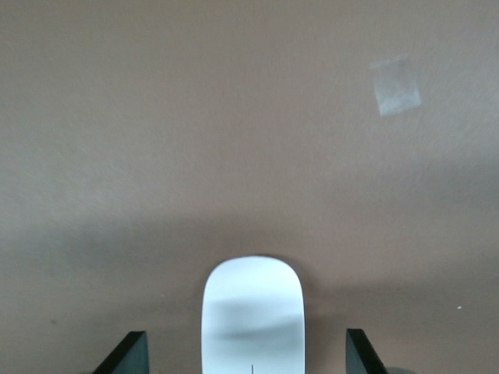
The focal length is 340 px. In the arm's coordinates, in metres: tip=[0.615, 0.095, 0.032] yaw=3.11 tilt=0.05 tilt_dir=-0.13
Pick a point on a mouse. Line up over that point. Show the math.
Mouse: at (252, 334)
Spot straight below the gripper: (254, 310)
Offset right in the image ≈ -0.002 m
Offset up in the image ≈ -0.015 m
Image right, in the arm's axes = (cos(yaw), sin(yaw)) = (cos(3.11), sin(3.11)) = (-1.000, 0.032)
Image up, in the arm's axes = (-sin(yaw), cos(yaw)) = (-0.032, -1.000)
Move = offset right × image right + offset up × image up = -0.002 × (-1.000, 0.032) + (-0.015) × (-0.032, -1.000) = (0.002, 0.015) m
New position = tip + move = (0.615, 0.095) + (0.002, 0.015) = (0.617, 0.110) m
Length of the move = √(0.002² + 0.015²) = 0.015 m
Already lined up (within 0.02 m)? 0.015 < 0.02, so yes
